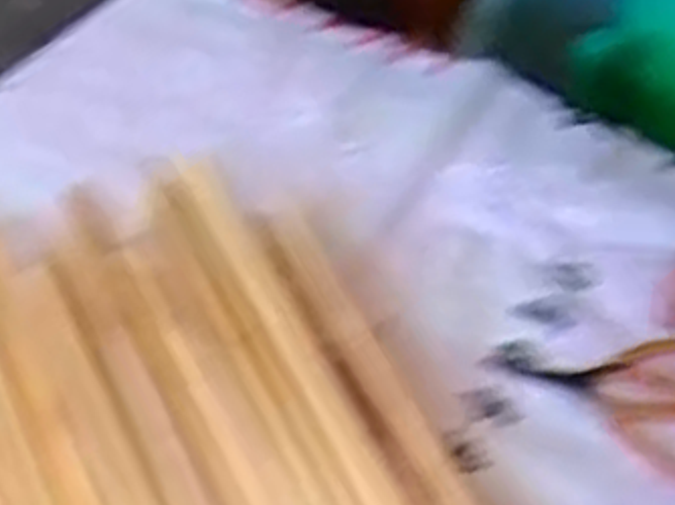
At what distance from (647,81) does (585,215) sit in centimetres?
22.2

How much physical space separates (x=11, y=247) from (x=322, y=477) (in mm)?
173

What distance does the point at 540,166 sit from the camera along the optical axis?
655 mm

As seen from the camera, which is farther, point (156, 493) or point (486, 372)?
point (486, 372)

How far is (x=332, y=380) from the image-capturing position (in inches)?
21.70

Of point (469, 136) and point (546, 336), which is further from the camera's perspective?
point (469, 136)

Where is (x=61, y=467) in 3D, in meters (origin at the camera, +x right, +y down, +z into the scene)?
(-0.104, 0.081, 0.522)

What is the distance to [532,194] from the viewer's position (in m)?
0.646

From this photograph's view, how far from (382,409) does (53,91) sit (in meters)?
0.250

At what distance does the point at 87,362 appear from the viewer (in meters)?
0.551

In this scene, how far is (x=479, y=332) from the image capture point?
60.0 cm

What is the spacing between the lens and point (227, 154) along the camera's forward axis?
657 millimetres

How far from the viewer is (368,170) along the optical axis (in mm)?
644

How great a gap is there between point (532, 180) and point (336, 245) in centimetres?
11.0

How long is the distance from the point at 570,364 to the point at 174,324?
0.168 m

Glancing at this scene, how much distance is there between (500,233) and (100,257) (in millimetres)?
182

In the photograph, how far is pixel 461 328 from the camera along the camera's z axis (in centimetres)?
59.9

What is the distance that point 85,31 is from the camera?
2.299 feet

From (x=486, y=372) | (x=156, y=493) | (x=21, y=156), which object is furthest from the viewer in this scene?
(x=21, y=156)

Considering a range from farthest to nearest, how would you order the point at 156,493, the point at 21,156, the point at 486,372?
the point at 21,156 → the point at 486,372 → the point at 156,493

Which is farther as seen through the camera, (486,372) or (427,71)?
(427,71)

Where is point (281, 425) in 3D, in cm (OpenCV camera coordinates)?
(-2.2, 6.7, 54.1)

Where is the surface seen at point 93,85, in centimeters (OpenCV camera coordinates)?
(-12.1, -8.3, 68.3)
